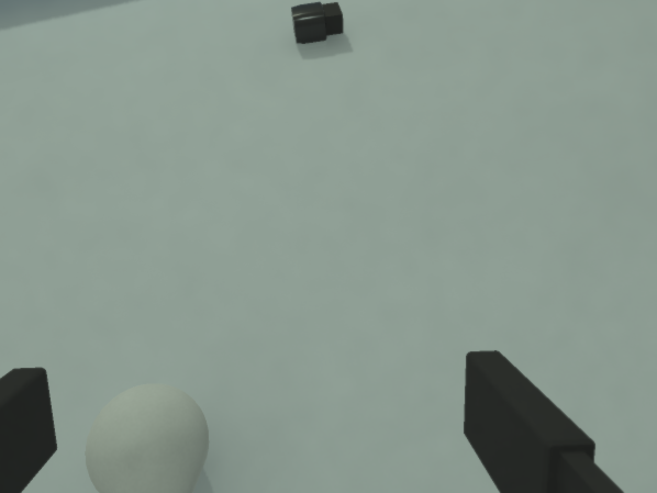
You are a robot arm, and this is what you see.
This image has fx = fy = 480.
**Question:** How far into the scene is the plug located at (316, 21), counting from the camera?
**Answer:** 31 centimetres

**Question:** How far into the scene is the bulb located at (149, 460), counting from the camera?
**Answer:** 11 centimetres

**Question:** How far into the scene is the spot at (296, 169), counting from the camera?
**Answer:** 23 centimetres

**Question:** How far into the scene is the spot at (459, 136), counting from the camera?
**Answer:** 24 centimetres

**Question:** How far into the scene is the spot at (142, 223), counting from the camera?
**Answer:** 21 centimetres

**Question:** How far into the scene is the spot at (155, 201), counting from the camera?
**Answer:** 22 centimetres

